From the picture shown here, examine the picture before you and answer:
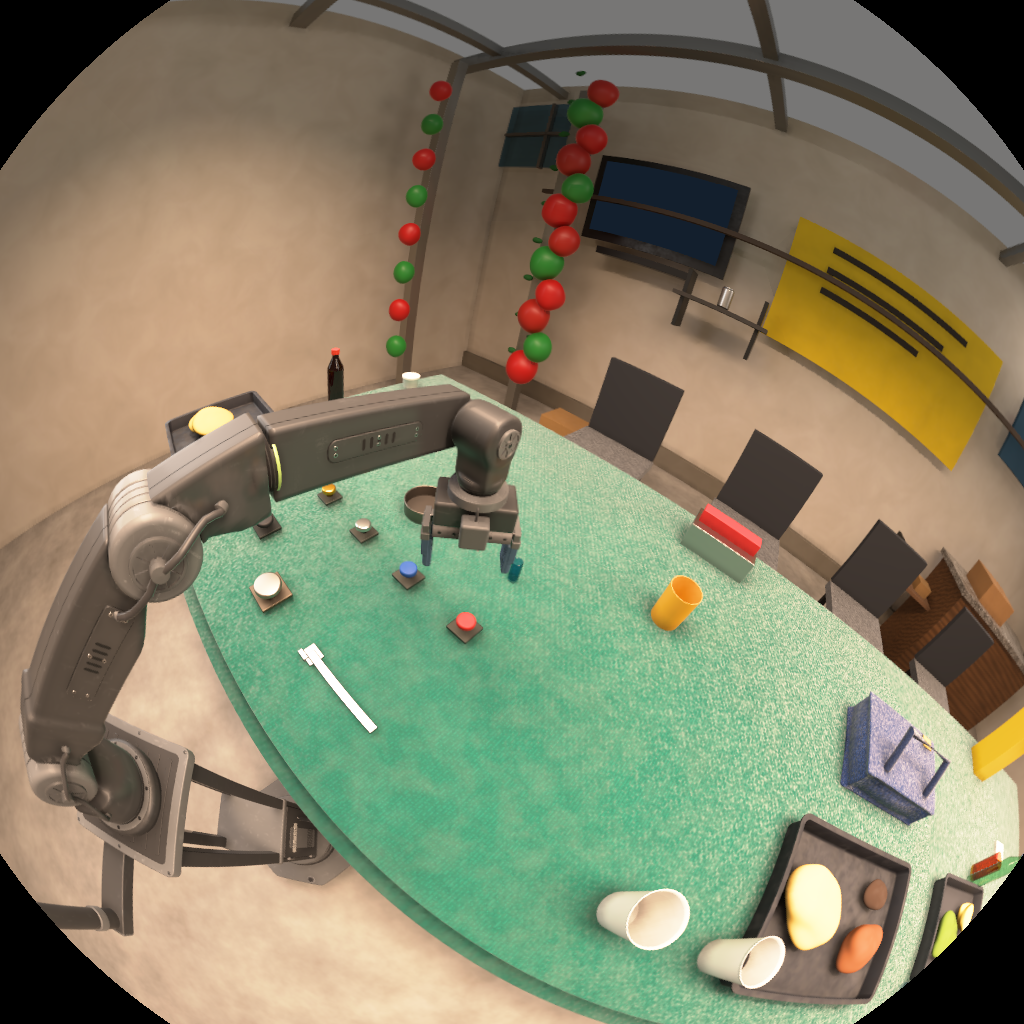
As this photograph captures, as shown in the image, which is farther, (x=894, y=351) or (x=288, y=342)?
(x=288, y=342)

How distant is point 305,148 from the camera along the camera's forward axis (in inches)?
54.05

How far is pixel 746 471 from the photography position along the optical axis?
1.75 m

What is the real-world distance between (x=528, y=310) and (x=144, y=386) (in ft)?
9.40

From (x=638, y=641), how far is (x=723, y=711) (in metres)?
0.25

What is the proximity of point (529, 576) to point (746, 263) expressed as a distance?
285.7 cm

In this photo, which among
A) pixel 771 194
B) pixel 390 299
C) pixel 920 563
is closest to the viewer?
pixel 920 563

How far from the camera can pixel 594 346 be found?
3.06 metres

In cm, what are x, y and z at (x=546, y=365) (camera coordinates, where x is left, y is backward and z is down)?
(-34.1, -346.0, -144.6)

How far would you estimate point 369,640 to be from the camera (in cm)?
60.1

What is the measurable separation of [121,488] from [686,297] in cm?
281.6

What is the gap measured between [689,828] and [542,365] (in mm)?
3663

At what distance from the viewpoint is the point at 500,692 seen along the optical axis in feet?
1.91

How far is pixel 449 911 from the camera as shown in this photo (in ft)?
0.93

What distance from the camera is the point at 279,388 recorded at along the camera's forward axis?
249.7 cm

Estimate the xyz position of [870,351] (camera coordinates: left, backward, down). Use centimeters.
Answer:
(-247.5, -152.5, -110.8)

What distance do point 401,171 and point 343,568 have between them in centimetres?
323.2

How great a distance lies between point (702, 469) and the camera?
9.516 feet

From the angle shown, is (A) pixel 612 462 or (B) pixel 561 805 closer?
(B) pixel 561 805

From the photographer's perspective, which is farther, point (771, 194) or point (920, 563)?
point (771, 194)

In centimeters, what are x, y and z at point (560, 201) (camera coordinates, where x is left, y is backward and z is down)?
(-33.6, -192.3, -214.9)

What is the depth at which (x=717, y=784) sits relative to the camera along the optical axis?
0.48 m

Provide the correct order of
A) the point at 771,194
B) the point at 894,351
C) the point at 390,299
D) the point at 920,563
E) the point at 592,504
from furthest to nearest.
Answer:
1. the point at 390,299
2. the point at 771,194
3. the point at 894,351
4. the point at 920,563
5. the point at 592,504
